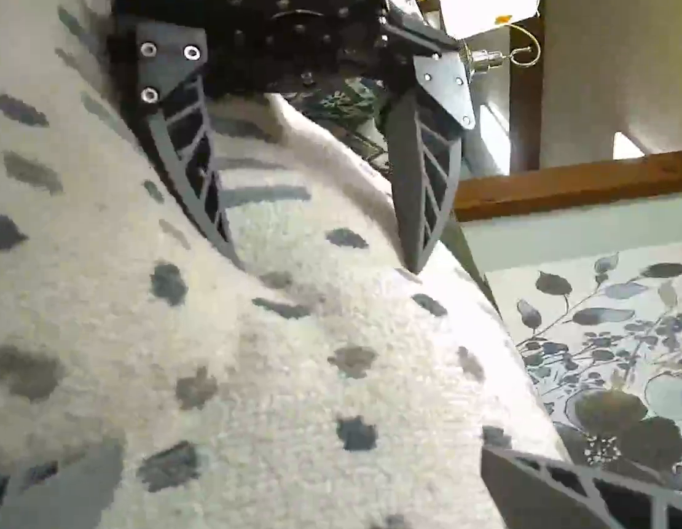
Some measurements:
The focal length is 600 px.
Depth of the spot at (662,143) from the viewer in metres? Answer: 3.23
Distance of the spot at (628,265) from camera < 3 m? Answer: Yes
I'm wondering how far the spot at (597,285) is from the spot at (370,242). (Unit: metres) Answer: 1.58
Of the spot at (597,285) and the spot at (370,242), which has the smaller depth? Answer: spot at (370,242)
Who's closer to the camera, the spot at (292,43) or the spot at (643,435)? Answer: spot at (292,43)
Find the depth of the spot at (662,74). (Unit: metres) Answer: 3.14
Using depth, how far is the spot at (628,265) from the spot at (292,43) in metres? Answer: 1.67
